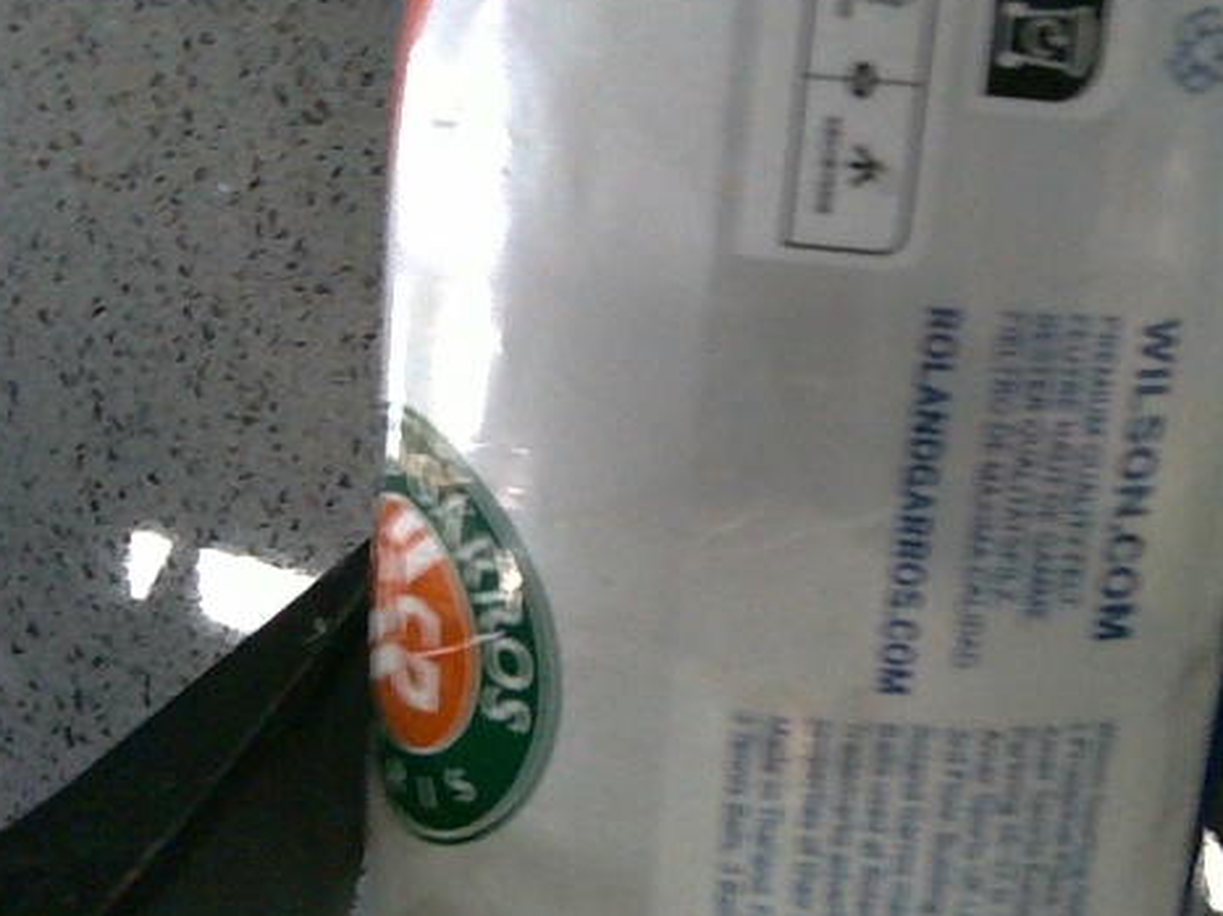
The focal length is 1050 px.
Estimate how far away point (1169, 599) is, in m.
0.065
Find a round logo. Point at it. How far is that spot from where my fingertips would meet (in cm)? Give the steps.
Where the fingertips would meet: at (762, 565), depth ~ 10.0 cm
Round logo: at (465, 660), depth ~ 7.3 cm
Forward = object depth - fingertip depth = 7.3 - 10.0 = -2.7 cm
Right of the fingertips ~ -2.3 cm
Down from the fingertips ~ 0.1 cm
Straight-line distance = sqrt(forward**2 + right**2 + down**2) = sqrt((-2.7)**2 + (-2.3)**2 + 0.1**2) = 3.5 cm
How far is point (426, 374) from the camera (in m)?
0.074
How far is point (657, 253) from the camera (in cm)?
6.7
